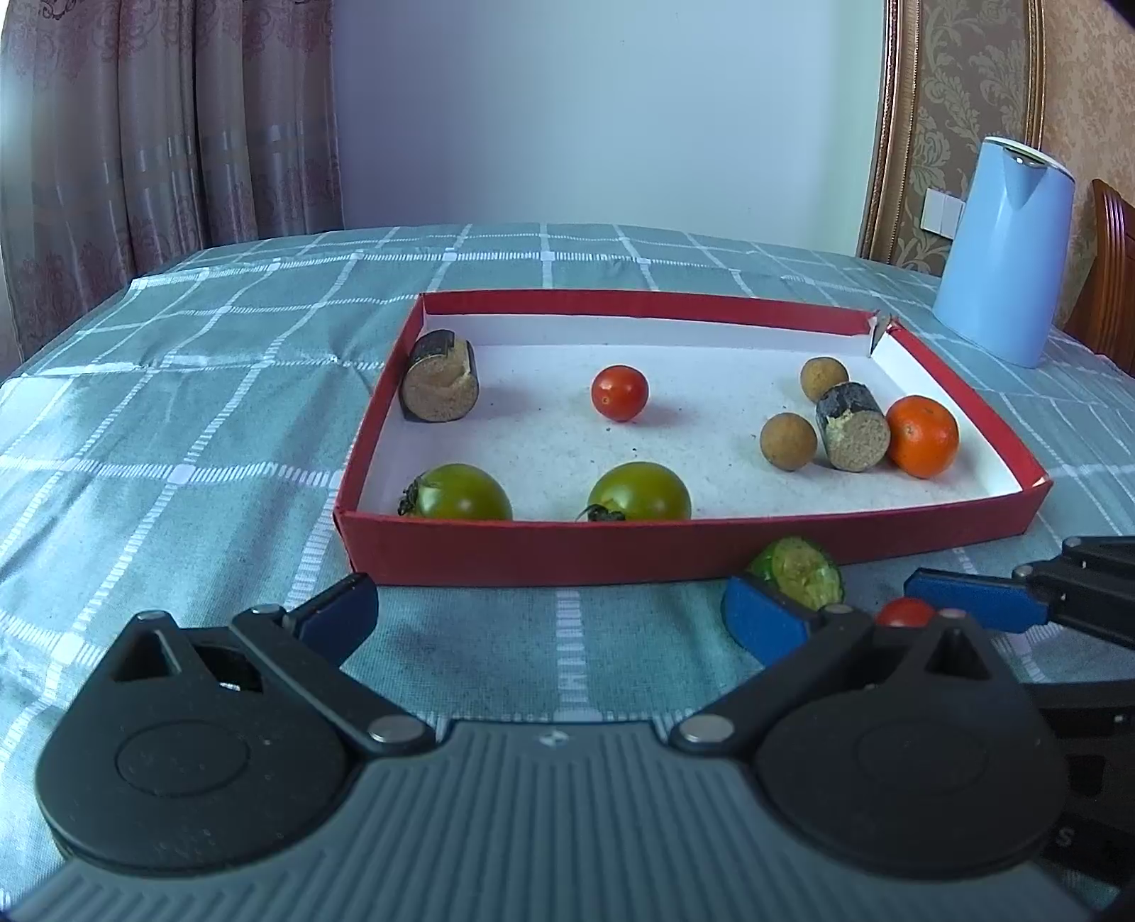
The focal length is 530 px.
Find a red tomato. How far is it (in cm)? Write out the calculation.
Position in the image: (621, 391)
Opposite edges: (594, 380), (644, 405)
Size in pixels = sqrt((644 - 594)^2 + (405 - 380)^2) = 56 px
Actual size: about 2.6 cm
Distance from the camera = focal length * actual size / size in pixels = 530 * 2.6 / 56 = 24.6 cm
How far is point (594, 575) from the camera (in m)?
0.164
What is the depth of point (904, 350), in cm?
30.0
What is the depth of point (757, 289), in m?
0.446
